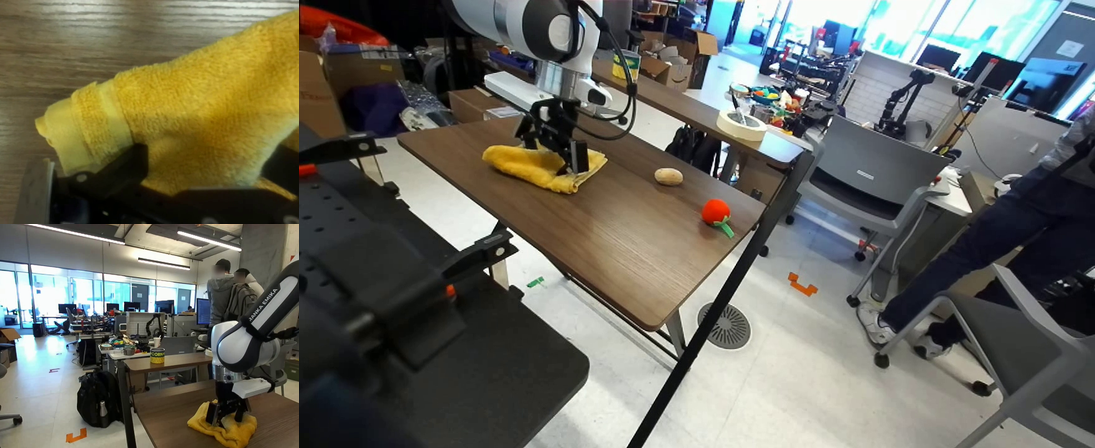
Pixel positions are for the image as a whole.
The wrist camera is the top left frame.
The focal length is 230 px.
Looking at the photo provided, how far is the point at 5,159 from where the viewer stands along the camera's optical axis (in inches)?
6.35

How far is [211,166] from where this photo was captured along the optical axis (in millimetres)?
128

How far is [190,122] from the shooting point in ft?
0.420

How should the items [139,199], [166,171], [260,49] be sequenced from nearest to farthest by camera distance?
[139,199] < [260,49] < [166,171]

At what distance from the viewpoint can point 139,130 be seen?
13.3 centimetres

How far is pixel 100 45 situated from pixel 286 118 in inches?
4.53

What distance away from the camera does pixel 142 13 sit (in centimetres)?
14.3

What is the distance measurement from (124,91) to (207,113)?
4.8cm

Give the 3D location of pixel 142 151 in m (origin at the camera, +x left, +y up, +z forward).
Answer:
(0.004, -0.023, 0.132)

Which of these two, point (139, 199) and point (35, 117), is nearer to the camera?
point (139, 199)

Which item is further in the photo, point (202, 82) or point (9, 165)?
point (9, 165)

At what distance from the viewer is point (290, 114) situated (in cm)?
11.3

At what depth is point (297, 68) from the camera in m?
0.109

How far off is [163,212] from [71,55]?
4.45 inches

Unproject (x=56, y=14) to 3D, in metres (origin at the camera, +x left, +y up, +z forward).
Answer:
(0.057, 0.060, 0.144)

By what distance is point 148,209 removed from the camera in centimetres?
7.8
